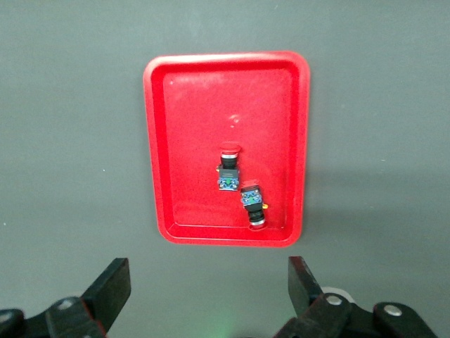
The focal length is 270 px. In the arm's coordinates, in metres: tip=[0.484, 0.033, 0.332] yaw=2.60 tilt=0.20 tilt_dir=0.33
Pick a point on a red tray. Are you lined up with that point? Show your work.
Red tray: at (183, 141)
Going straight down, the gripper lands at: (244, 162)
Gap right in the image ~ -0.111 m
Gap up in the image ~ 0.038 m
Image right, in the arm's axes = (cos(yaw), sin(yaw)) = (cos(2.60), sin(2.60)) = (-0.857, 0.516)
Image up, in the arm's axes = (-sin(yaw), cos(yaw)) = (-0.516, -0.857)
Move = gap right * image right + gap up * image up = -0.111 * (-0.857, 0.516) + 0.038 * (-0.516, -0.857) = (0.076, -0.090) m
Goal = tip + move = (0.484, 0.033) + (0.076, -0.090) = (0.560, -0.057) m
Distance to move = sqrt(0.076**2 + (-0.090)**2) = 0.118 m
Lined up (within 0.02 m)? 0.118 >= 0.02, so no
